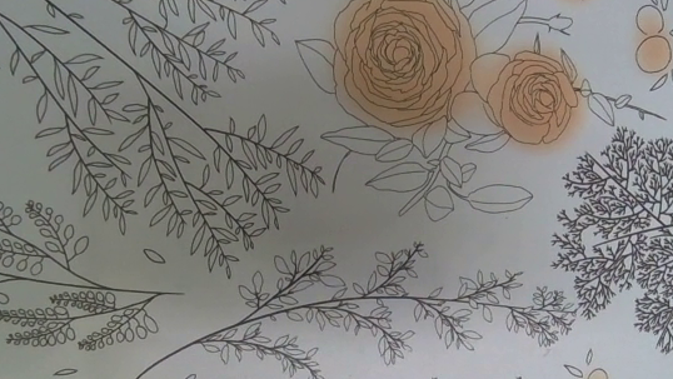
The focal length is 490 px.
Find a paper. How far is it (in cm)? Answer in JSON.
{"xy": [343, 203], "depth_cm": 13.2}
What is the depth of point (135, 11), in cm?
11.8
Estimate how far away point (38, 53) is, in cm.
11.4
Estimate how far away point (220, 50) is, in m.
0.12
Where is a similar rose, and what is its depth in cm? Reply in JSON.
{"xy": [404, 58], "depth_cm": 13.2}
